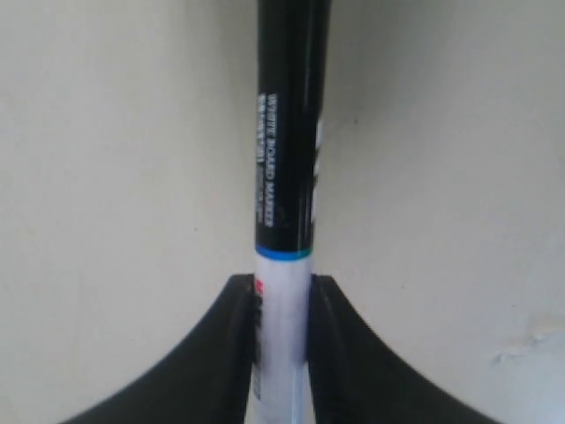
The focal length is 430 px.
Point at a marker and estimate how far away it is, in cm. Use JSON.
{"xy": [293, 26], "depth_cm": 8.0}
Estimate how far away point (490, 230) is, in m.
0.163
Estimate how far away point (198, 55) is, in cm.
12.6
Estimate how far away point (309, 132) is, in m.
0.087
